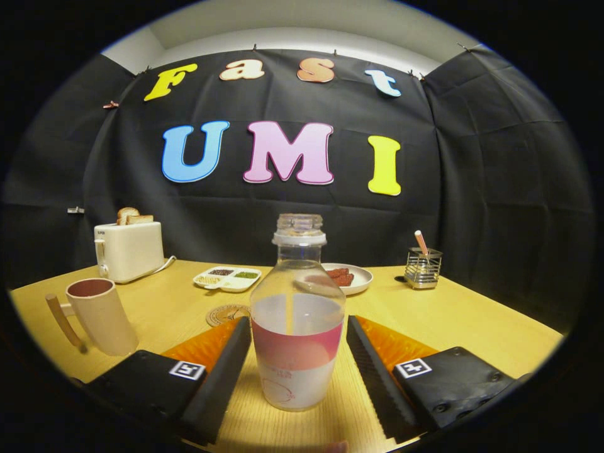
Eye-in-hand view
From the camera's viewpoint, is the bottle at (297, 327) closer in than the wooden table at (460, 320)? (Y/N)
Y

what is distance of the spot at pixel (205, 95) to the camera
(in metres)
roughly 0.696 metres

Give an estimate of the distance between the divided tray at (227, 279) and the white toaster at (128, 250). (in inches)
roughly 10.7 inches

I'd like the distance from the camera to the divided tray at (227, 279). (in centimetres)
roughly 43.2 centimetres

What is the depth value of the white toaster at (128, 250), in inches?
roughly 14.5 inches

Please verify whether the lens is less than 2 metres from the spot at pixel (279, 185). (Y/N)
Y

